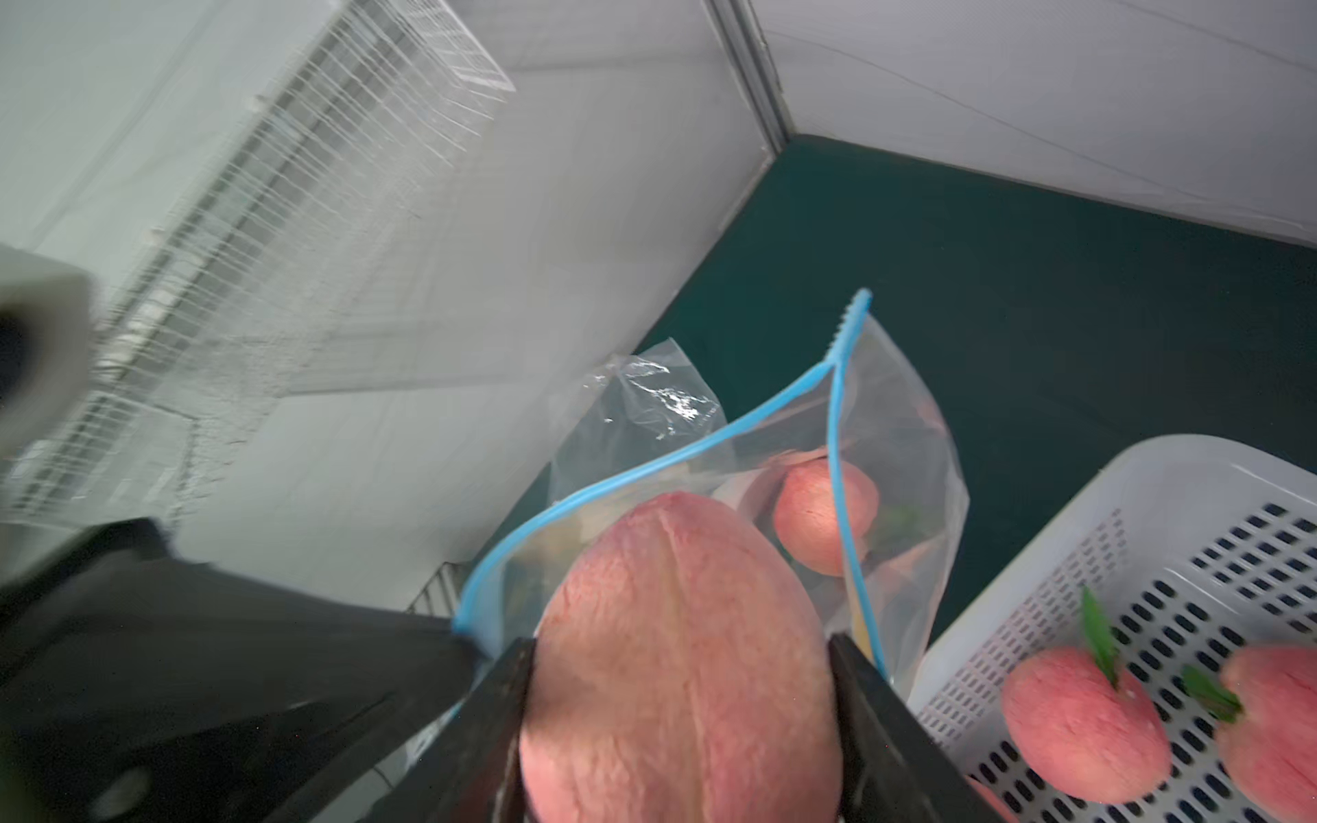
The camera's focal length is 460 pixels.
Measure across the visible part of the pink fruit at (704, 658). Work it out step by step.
Actual size: about 5.2 cm
Opposite edges: (535, 658), (826, 658)
Size in the image = 826 - 535 = 291 px
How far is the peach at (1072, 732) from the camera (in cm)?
23.0
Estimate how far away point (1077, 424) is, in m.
0.344
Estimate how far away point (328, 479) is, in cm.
50.4
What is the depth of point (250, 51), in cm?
33.0
